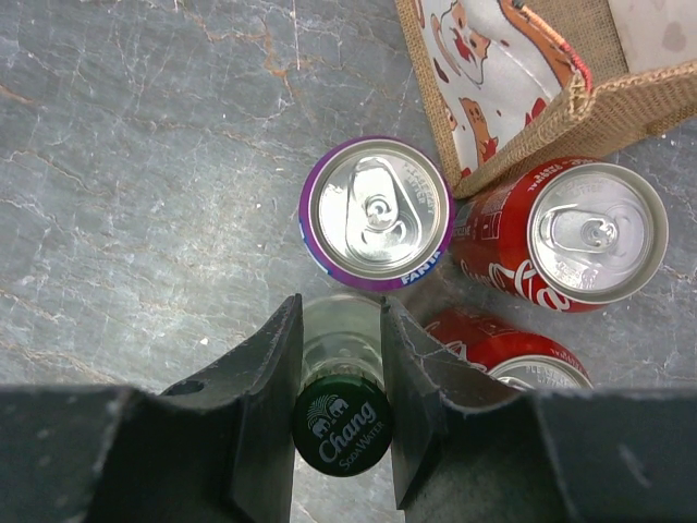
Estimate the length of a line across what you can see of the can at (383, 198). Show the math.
Real size ≈ 5.9 cm
Edge pixels: (342, 282), (410, 146)
Size in the image = sqrt((410 - 342)^2 + (282 - 146)^2) = 152 px
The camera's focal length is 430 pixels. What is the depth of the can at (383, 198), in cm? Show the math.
Depth = focal length * real size / size in the image = 430 * 5.9 / 152 = 16.7 cm
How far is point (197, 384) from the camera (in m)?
0.077
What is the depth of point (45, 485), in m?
0.030
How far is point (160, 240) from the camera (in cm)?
28.1
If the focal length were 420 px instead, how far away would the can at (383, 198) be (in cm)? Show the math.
Depth = focal length * real size / size in the image = 420 * 5.9 / 152 = 16.3 cm
